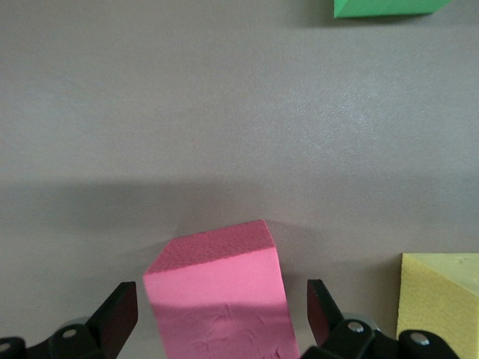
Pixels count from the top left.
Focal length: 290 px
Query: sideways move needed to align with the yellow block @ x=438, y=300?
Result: For the yellow block @ x=438, y=300: 117 mm to the right.
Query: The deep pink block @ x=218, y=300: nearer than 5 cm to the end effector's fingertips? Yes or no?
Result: Yes
